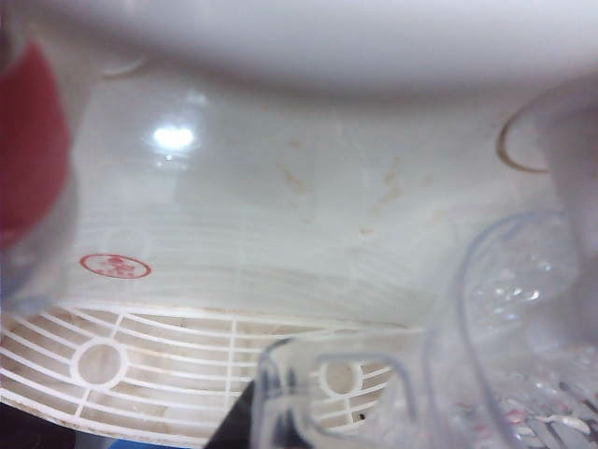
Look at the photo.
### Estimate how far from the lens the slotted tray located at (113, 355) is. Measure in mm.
202 mm.

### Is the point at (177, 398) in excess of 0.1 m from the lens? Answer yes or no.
Yes.

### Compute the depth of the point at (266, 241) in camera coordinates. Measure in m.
0.147 m.

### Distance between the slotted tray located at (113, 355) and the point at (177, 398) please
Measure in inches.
1.4 in.

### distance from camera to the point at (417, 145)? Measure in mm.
99 mm.

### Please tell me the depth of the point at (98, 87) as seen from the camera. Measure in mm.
85 mm.

